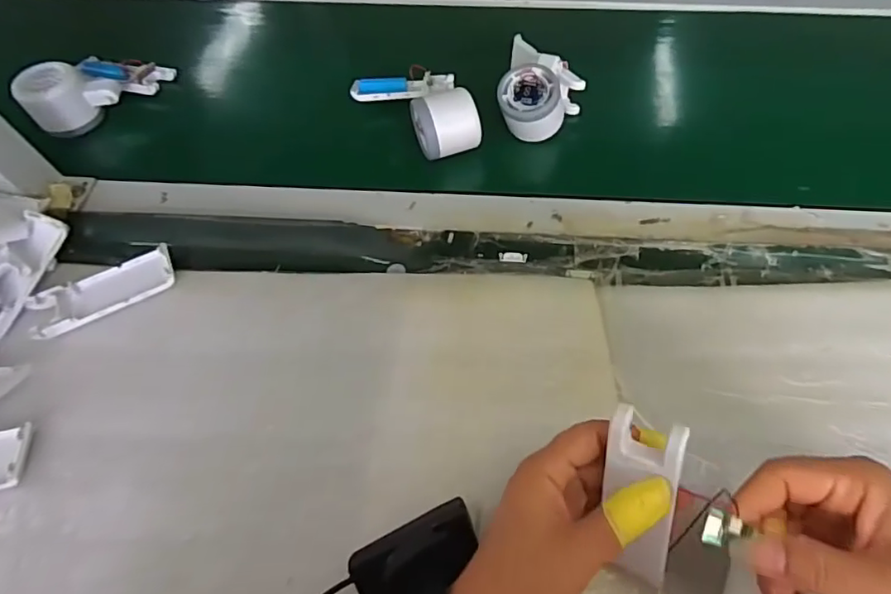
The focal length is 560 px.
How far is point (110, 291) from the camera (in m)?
0.43
